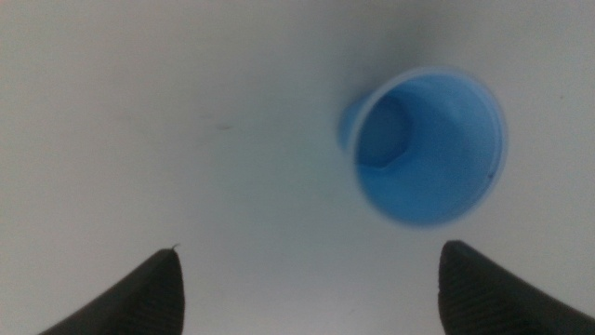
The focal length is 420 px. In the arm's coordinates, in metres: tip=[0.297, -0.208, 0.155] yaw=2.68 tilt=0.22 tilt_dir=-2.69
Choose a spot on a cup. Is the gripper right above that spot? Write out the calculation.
Cup: at (422, 129)
Where the gripper would land: (275, 171)
Offset right in the image ≈ 0.085 m
Offset up in the image ≈ 0.021 m
Image right, in the arm's axes = (cos(yaw), sin(yaw)) = (cos(2.68), sin(2.68)) = (-0.895, 0.445)
Image up, in the arm's axes = (-sin(yaw), cos(yaw)) = (-0.445, -0.895)
Move = offset right · image right + offset up · image up = 0.085 · (-0.895, 0.445) + 0.021 · (-0.445, -0.895) = (-0.085, 0.019) m
Target = tip + move = (0.297, -0.208) + (-0.085, 0.019) = (0.212, -0.189) m
Distance to move = √((-0.085)² + 0.019²) = 0.087 m
Lined up (within 0.02 m)? 0.087 ≥ 0.02, so no
